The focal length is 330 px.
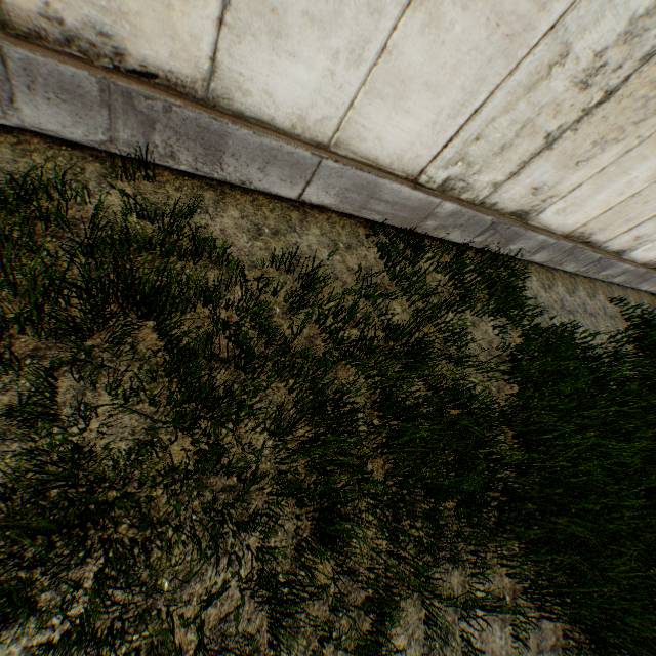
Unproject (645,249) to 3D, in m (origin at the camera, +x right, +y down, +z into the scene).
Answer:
(6.77, -1.67, 7.00)

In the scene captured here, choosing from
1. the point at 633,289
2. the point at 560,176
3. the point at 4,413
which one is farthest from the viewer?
the point at 633,289

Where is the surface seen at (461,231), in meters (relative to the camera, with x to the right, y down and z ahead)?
(2.06, -1.50, 5.06)

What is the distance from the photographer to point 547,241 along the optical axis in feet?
19.2

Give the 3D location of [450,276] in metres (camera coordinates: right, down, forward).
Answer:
(1.75, -0.74, 4.68)

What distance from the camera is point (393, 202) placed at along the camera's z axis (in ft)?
13.8

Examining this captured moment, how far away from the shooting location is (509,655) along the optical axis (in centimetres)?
297

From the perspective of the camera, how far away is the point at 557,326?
592cm

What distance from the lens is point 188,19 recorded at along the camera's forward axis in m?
2.23

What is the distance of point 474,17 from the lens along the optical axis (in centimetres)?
253

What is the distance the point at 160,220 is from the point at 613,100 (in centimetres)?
479

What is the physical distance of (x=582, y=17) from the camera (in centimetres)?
266

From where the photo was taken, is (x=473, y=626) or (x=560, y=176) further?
(x=560, y=176)

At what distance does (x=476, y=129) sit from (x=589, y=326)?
225 inches

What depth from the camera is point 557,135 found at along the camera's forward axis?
3734 millimetres

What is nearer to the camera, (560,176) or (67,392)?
(67,392)

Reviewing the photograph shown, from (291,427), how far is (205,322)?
46.8 inches

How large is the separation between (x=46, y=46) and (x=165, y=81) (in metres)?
0.72

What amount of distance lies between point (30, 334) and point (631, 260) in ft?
34.3

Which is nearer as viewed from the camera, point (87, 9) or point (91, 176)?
point (87, 9)

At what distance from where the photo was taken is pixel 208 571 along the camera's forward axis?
2.17m

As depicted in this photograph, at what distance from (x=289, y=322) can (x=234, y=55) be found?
2.18m

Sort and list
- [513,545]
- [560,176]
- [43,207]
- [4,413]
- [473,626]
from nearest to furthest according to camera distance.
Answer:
[4,413], [43,207], [473,626], [513,545], [560,176]
